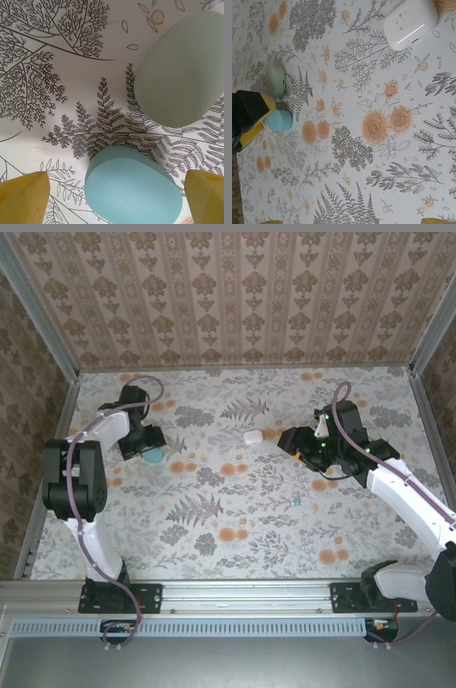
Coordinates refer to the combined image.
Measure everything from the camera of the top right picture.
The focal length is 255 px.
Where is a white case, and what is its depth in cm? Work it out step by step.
Pixel: (410, 19)
Opposite edges: (386, 36), (433, 4)
Apparent span = √((433 - 386)² + (36 - 4)²) = 57 px
Actual span ≈ 5.6 cm
Depth = focal length × actual span / apparent span = 255 × 5.6 / 57 = 25.1 cm
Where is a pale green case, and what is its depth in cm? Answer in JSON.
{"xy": [276, 79], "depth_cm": 45.9}
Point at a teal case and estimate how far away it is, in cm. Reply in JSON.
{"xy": [279, 119], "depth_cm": 45.6}
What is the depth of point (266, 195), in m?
0.57
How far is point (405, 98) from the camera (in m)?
0.29
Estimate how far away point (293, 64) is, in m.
0.46
